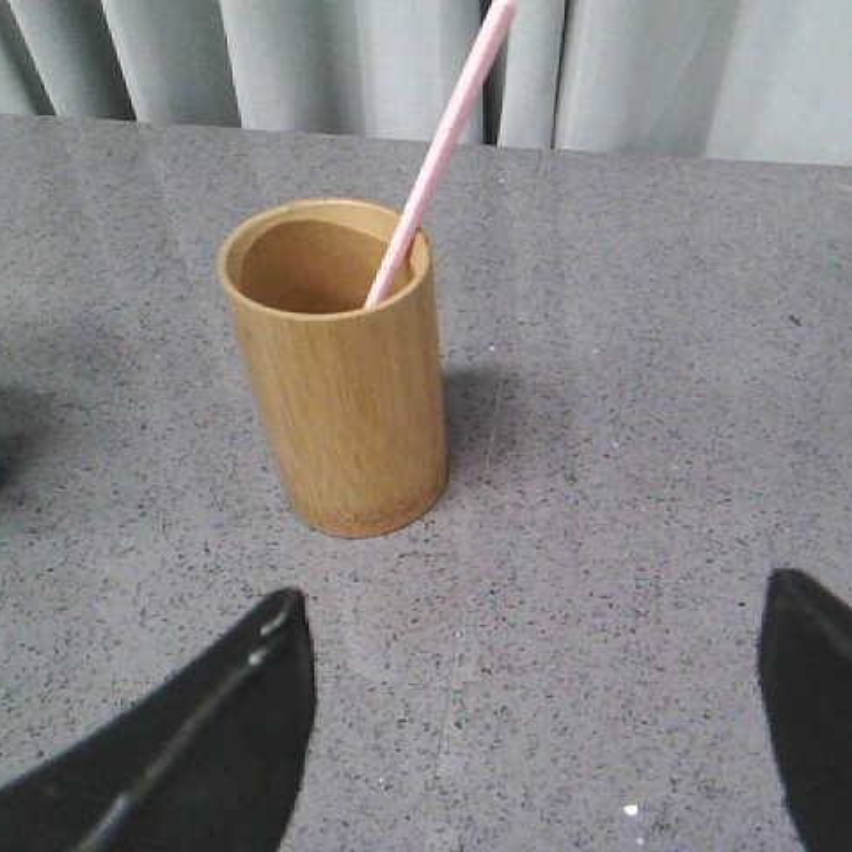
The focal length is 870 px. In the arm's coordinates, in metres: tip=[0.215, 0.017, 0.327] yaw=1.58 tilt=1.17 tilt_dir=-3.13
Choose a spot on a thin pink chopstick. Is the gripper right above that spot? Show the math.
Thin pink chopstick: at (490, 36)
Where the gripper would land: below the image
Error right in the image ≈ -0.017 m
Error up in the image ≈ 0.249 m
Image right, in the arm's axes = (cos(yaw), sin(yaw)) = (cos(1.58), sin(1.58)) = (-0.009, 1.000)
Image up, in the arm's axes = (-sin(yaw), cos(yaw)) = (-1.000, -0.009)
Move = error right × image right + error up × image up = -0.017 × (-0.009, 1.000) + 0.249 × (-1.000, -0.009) = (-0.249, -0.019) m
Goal = tip + move = (0.215, 0.017) + (-0.249, -0.019) = (-0.034, -0.002) m
Length of the move = √((-0.249)² + (-0.019)²) = 0.250 m
Lined up (within 0.02 m)? 0.250 ≥ 0.02, so no
